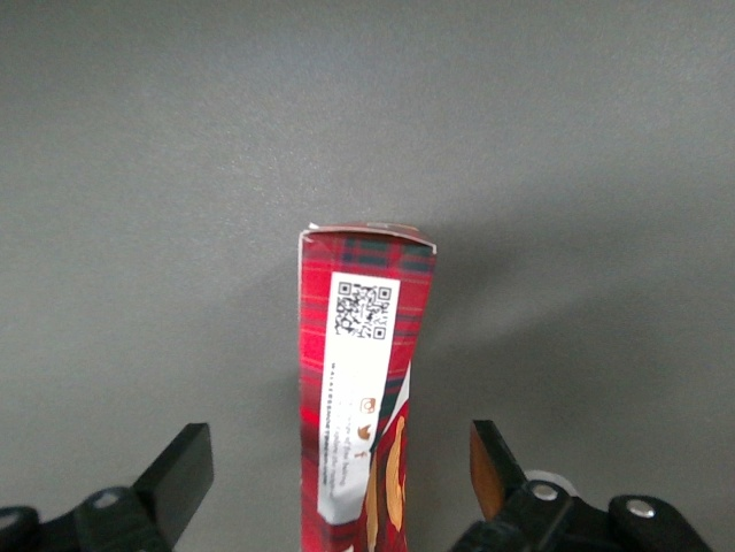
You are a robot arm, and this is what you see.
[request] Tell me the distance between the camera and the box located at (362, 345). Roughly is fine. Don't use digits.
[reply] thirteen centimetres
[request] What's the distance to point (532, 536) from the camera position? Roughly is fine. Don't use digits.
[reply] nine centimetres
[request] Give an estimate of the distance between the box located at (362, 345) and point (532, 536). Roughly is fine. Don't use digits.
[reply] six centimetres
